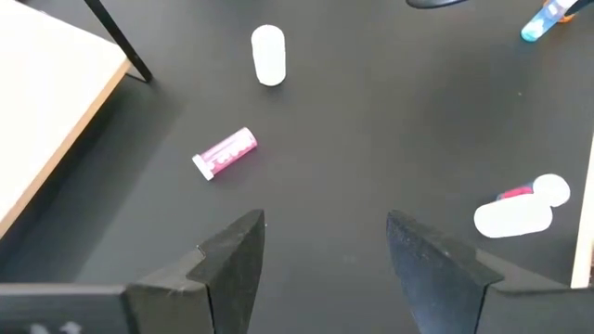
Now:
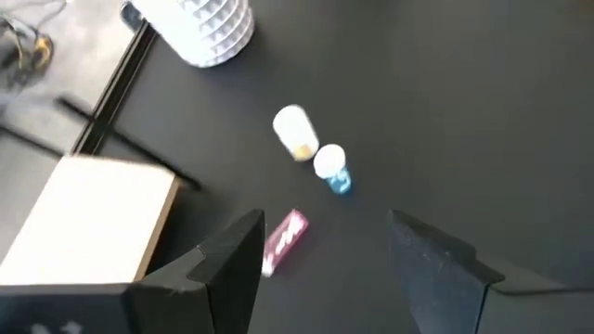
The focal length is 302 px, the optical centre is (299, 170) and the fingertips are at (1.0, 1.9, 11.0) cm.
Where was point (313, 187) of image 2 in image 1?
[269, 112]
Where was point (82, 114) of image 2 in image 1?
out of view
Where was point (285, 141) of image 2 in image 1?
[257, 58]
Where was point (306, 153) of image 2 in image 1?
[271, 80]
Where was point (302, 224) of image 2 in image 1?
[250, 143]
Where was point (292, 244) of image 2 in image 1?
[237, 158]
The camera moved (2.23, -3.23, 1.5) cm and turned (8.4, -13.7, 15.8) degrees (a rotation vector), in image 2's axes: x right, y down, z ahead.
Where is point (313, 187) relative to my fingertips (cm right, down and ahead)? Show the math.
Match in image 1: (269, 112)
Lens distortion: small
Without the rotation = (269, 112) rotated by (-8.4, 13.7, -15.8) degrees = (332, 157)
Disparity in y = 157 - 187 = -30 px
Pixels from centre = 157 - 170 = -13 px
Depth = (focal length * move down - pixels from centre * move ahead) / disparity = (302 * (-3.23) - (-13) * 1.5) / (-30) = (-975.46 - (-19.5)) / (-30) = -955.96 / (-30) = 31.9 cm
Right of the camera = (x - centre x) * depth / focal length = (313 - 299) * 31.9 / 302 = 1.5 cm
Down from the camera = (y - centre y) * depth / focal length = (187 - 170) * 31.9 / 302 = 1.8 cm
From the fingertips = (right, down, depth) - fingertips = (1.5, 1.8, 31.9) - (1.0, 1.9, 11.0) = (0.5, -0.1, 20.9) cm
Is that point where the fingertips would close? no
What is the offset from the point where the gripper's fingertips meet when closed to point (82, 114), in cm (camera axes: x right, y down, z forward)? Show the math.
Match in image 1: out of view, so can't triangulate
Depth by eye ~ 22.6 cm
Right of the camera ~ -16.5 cm
Down from the camera ~ -4.2 cm
From the fingertips = (right, down, depth) - fingertips = (-16.5, -4.2, 22.6) - (1.0, 1.9, 11.0) = (-17.5, -6.1, 11.6) cm
Is that point where the fingertips would close? no
